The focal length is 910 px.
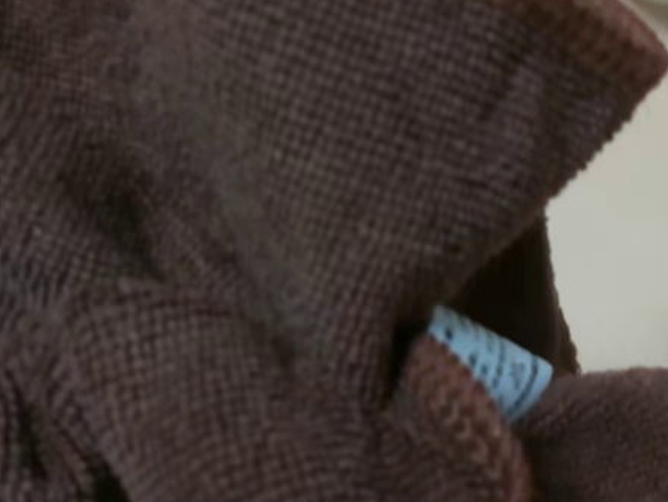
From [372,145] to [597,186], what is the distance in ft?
0.827

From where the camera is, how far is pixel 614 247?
12.33 inches

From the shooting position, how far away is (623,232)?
12.32 inches

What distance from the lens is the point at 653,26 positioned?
12.38 inches

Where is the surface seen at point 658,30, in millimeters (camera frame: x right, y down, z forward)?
(107, -73, 314)

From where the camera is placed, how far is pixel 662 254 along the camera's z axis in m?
0.310

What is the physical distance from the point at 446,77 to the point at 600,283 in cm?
25.0

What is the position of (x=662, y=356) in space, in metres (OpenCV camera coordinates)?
(0.108, 0.035, 0.308)

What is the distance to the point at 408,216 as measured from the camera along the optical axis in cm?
8.0

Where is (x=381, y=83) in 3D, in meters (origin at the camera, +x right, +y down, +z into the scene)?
(0.004, -0.014, 0.078)

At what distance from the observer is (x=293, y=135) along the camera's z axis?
7.9 cm

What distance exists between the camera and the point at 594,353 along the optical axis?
1.025ft

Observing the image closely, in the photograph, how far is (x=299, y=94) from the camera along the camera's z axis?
7.8 cm

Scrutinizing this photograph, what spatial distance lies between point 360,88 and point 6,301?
0.037 meters

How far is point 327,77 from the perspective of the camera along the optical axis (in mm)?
78
